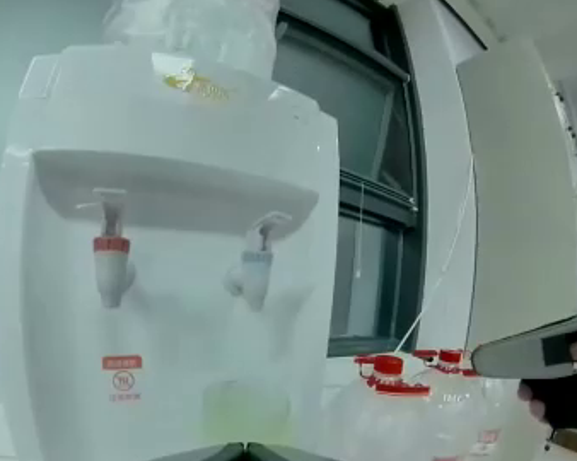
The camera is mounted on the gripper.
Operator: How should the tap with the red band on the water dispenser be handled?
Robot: It should be operated with care, as a red band commonly marks the hot water outlet.
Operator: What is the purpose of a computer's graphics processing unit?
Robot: It performs many calculations in parallel, chiefly to render images and video.
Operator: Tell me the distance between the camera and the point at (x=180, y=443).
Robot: 17 cm
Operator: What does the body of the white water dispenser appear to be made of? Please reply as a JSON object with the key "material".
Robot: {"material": "plastic"}
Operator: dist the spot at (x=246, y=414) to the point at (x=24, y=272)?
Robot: 24 cm
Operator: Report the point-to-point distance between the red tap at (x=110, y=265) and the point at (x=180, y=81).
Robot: 16 cm
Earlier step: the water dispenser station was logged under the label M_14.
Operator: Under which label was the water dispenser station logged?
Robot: The station was logged under the label M_14.
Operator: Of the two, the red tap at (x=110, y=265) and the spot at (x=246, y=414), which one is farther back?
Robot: the spot at (x=246, y=414)
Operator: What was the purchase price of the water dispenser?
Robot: The photo cannot show that.
